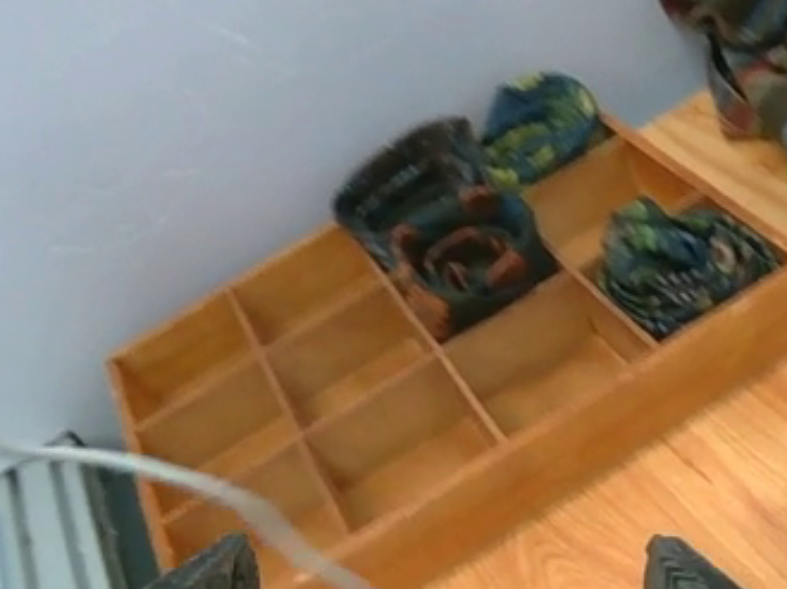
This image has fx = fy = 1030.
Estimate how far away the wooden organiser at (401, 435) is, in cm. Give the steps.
Real size ~ 29.3 cm
Edge pixels: (243, 487), (711, 191)
Size in the image = sqrt((711 - 243)**2 + (487 - 191)**2) = 554 px
Distance from the camera = focal length * real size / size in the image = 1030 * 29.3 / 554 = 54.5 cm
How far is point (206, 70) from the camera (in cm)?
60.2
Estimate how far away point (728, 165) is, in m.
0.636
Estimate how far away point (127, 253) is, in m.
0.641
